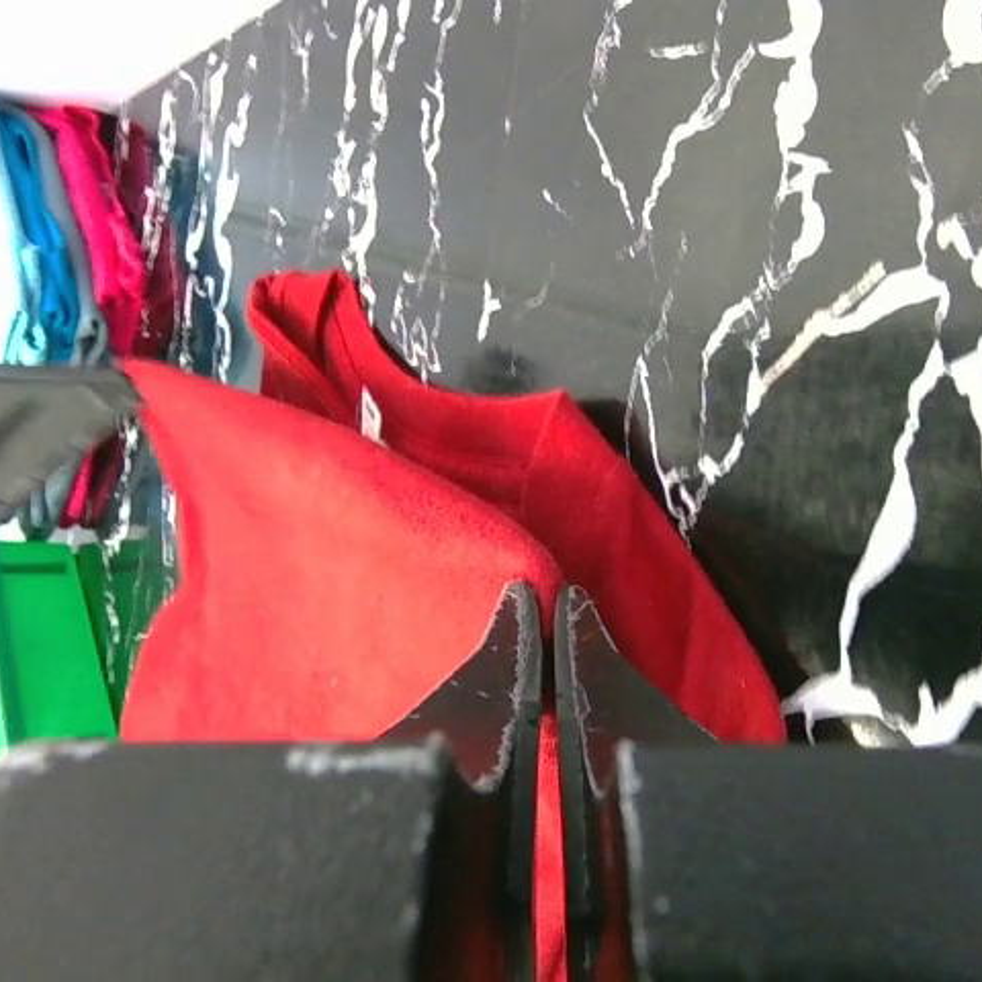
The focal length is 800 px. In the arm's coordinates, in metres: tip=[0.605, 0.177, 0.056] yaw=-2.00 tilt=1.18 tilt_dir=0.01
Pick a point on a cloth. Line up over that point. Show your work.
Cloth: at (56, 311)
Where the gripper would land: (638, 602)
Error right in the image ≈ -0.395 m
Error up in the image ≈ 0.161 m
Image right, in the arm's axes = (cos(yaw), sin(yaw)) = (cos(-2.00), sin(-2.00)) = (-0.416, -0.909)
Image up, in the arm's axes = (-sin(yaw), cos(yaw)) = (0.909, -0.416)
Move = error right × image right + error up × image up = -0.395 × (-0.416, -0.909) + 0.161 × (0.909, -0.416) = (0.311, 0.292) m
Target = tip + move = (0.605, 0.177) + (0.311, 0.292) = (0.916, 0.469) m
Distance to move = √(0.311² + 0.292²) = 0.427 m
Already lined up (within 0.02 m)? 0.427 ≥ 0.02, so no
